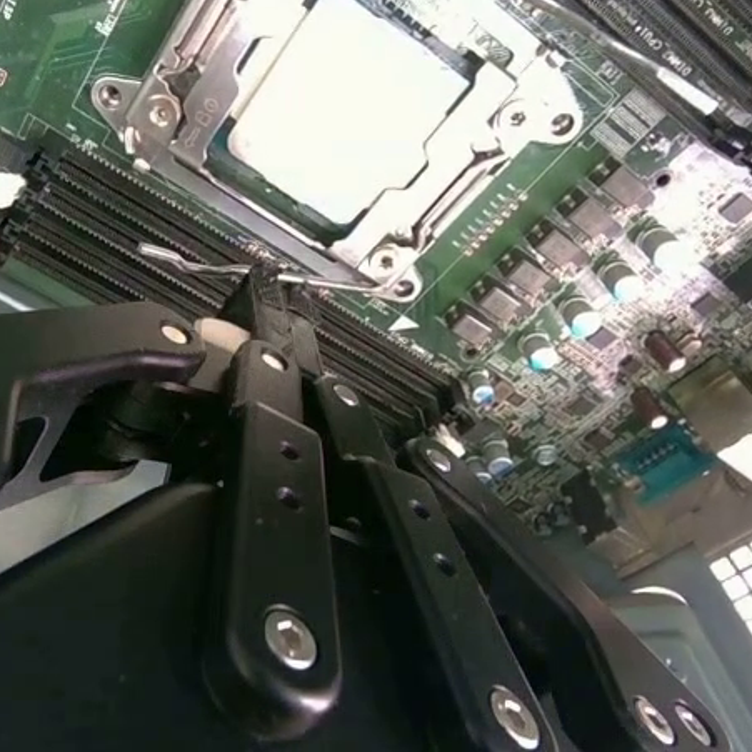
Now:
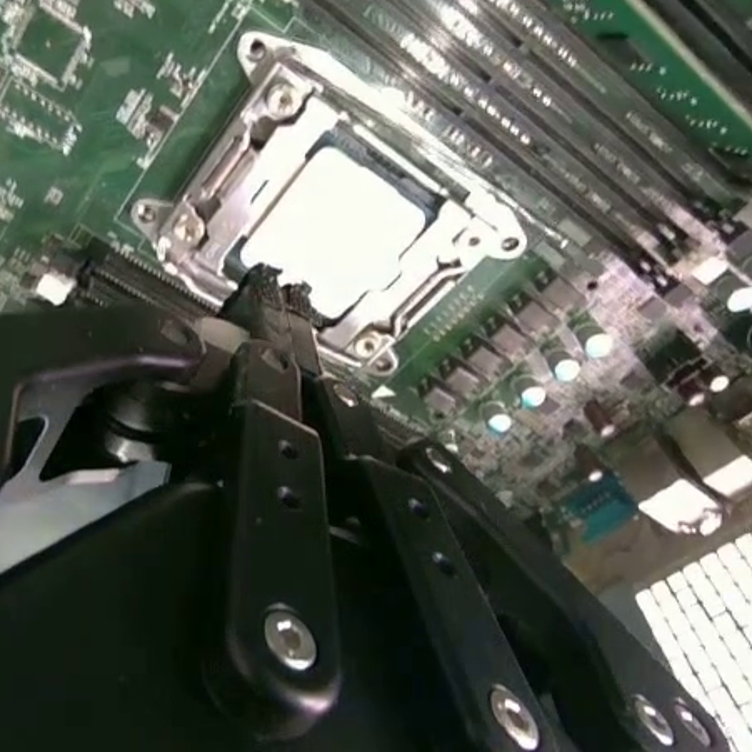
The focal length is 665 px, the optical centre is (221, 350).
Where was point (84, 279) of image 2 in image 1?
[35, 178]
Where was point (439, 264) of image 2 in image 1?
[474, 153]
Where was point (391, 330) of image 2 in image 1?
[413, 243]
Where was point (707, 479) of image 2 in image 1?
out of view
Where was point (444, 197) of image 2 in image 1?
[481, 59]
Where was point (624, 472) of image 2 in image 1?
[692, 419]
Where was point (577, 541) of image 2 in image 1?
[633, 503]
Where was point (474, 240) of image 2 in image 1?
[518, 118]
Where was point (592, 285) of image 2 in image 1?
[664, 179]
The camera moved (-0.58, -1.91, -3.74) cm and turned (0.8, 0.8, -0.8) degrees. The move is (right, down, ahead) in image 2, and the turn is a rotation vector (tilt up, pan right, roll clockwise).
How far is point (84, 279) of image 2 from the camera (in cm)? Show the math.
In image 1: (35, 178)
Lens distortion: small
Corrected for the turn = (35, 178) rotated by (-0.8, -0.8, 0.8) degrees = (28, 185)
Disparity in y = 185 - 279 = -94 px
Pixels from centre = 185 - 350 = -165 px
Depth = (focal length * move down - pixels from centre * move ahead) / disparity = (665 * (-1.91) - (-165) * (-3.74)) / (-94) = (-1270.15 - 617.1) / (-94) = -1887.25 / (-94) = 20.1 cm
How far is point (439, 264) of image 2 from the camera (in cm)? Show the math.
In image 1: (474, 153)
Lens distortion: small
Corrected for the turn = (474, 153) rotated by (-0.8, -0.8, 0.8) degrees = (465, 168)
Disparity in y = 168 - 264 = -96 px
Pixels from centre = 168 - 350 = -182 px
Depth = (focal length * move down - pixels from centre * move ahead) / disparity = (665 * (-1.91) - (-182) * (-3.74)) / (-96) = (-1270.15 - 680.68) / (-96) = -1950.83 / (-96) = 20.3 cm
